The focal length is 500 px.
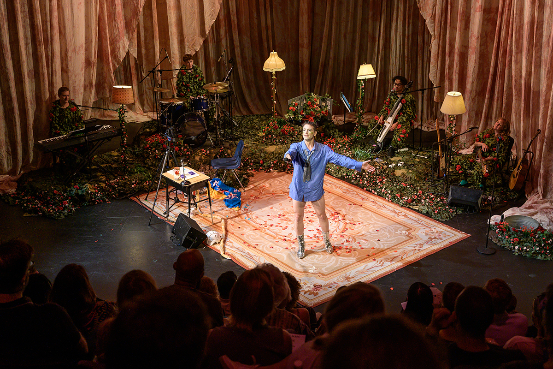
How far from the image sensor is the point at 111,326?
1.53 metres

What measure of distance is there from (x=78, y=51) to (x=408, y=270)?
5.96 metres

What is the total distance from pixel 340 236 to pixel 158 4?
6.53m

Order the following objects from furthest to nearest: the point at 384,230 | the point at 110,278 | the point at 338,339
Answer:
the point at 384,230 → the point at 110,278 → the point at 338,339

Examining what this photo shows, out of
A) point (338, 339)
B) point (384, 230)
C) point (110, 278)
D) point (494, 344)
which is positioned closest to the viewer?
point (338, 339)

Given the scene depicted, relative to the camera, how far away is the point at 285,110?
11.2m

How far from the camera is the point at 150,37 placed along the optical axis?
1012cm

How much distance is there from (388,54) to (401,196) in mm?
4470

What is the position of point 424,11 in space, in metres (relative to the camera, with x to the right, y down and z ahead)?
(2.48, -2.90, 8.40)

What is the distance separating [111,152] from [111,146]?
0.57 meters

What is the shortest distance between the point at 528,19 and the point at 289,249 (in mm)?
4455

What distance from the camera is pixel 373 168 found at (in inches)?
197

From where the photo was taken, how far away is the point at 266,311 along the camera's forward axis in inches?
84.2

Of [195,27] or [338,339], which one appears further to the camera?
[195,27]

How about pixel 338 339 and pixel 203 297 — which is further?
pixel 203 297

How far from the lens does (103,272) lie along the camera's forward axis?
5211 mm

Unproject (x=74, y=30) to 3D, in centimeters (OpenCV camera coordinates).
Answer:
(-312, -238, 774)

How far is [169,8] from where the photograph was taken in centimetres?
980

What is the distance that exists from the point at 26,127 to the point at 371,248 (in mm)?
5436

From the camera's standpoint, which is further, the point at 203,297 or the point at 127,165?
the point at 127,165

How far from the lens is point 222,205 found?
6.90m

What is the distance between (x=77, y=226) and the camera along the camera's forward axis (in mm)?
6211

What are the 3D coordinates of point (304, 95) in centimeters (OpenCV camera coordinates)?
(51, -161, 908)
